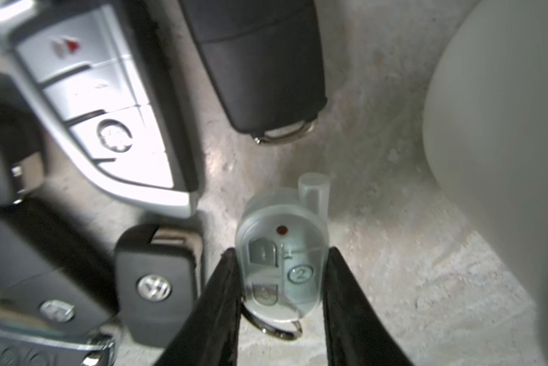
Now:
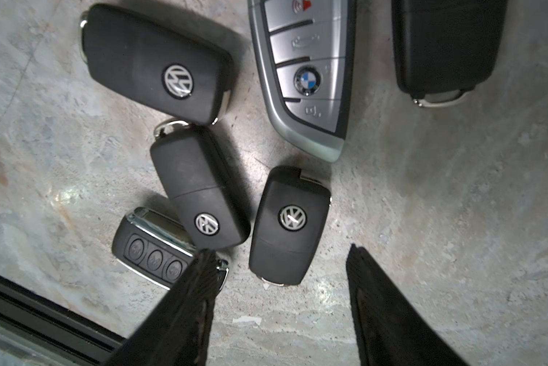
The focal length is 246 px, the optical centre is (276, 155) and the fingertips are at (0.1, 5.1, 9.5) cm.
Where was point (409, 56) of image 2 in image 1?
[225, 95]
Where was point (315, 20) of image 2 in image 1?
[94, 64]
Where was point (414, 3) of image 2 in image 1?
[206, 32]
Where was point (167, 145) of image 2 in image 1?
out of view
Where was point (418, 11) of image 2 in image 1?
[215, 41]
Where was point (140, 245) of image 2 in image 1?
out of view
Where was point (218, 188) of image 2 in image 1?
[56, 271]
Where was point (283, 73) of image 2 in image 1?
[80, 132]
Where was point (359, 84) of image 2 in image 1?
[197, 123]
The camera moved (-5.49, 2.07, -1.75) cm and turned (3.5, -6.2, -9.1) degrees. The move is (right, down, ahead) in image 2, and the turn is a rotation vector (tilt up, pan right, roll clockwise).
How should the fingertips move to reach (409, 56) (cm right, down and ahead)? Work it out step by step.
Match in image 1: (225, 95)
Lens distortion: small
Without the rotation = (225, 95) rotated by (-3.5, 6.2, 9.1) degrees = (261, 106)
Shift in x = 261 - 409 = -148 px
Pixels from centre = 261 - 276 = -15 px
Depth = (focal length * move right - pixels from centre * move ahead) / shift = (246 * (-5.49) - (-15) * (-1.75)) / (-148) = (-1350.54 - 26.25) / (-148) = -1376.79 / (-148) = 9.3 cm
Right of the camera ~ 5.0 cm
Down from the camera ~ -3.5 cm
From the fingertips = (right, down, depth) - fingertips = (5.0, -3.5, 9.3) - (0.1, 5.1, 9.5) = (4.9, -8.6, -0.2) cm
Would closing now pinch that exact spot? no
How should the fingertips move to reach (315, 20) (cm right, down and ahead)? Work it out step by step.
Match in image 1: (94, 64)
Lens distortion: small
Without the rotation = (94, 64) rotated by (-3.5, 6.2, 9.1) degrees = (149, 63)
Shift in x = 149 - 315 = -166 px
Pixels from centre = 149 - 276 = -127 px
Depth = (focal length * move right - pixels from centre * move ahead) / shift = (246 * (-5.49) - (-127) * (-1.75)) / (-166) = (-1350.54 - 222.25) / (-166) = -1572.79 / (-166) = 9.5 cm
Right of the camera ~ 1.5 cm
Down from the camera ~ -4.8 cm
From the fingertips = (right, down, depth) - fingertips = (1.5, -4.8, 9.5) - (0.1, 5.1, 9.5) = (1.4, -9.9, 0.0) cm
Would closing now pinch that exact spot? no
